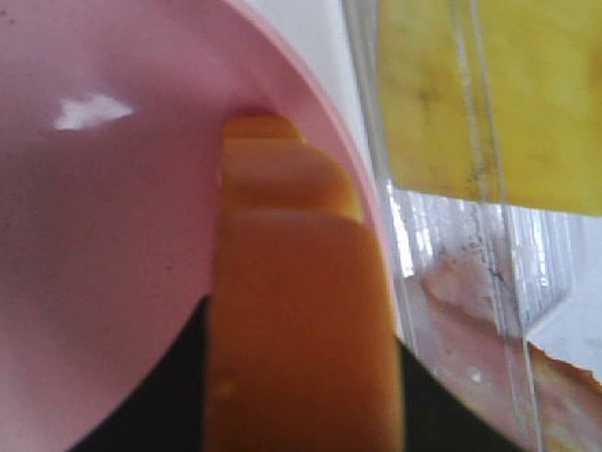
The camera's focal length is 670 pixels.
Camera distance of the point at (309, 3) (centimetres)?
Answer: 20.9 centimetres
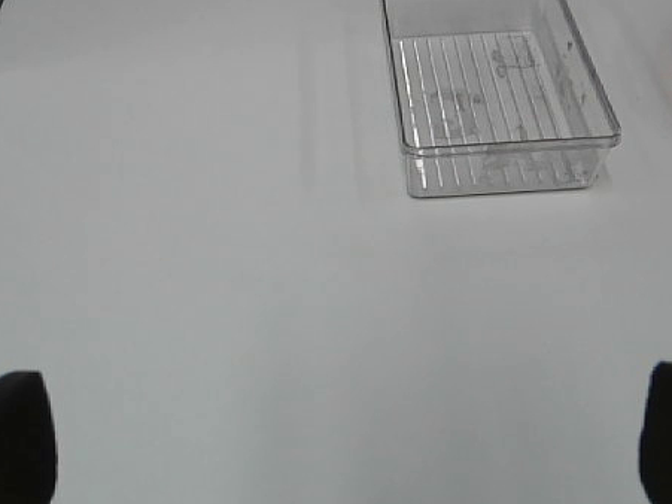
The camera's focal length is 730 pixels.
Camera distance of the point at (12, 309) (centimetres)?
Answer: 43.0 centimetres
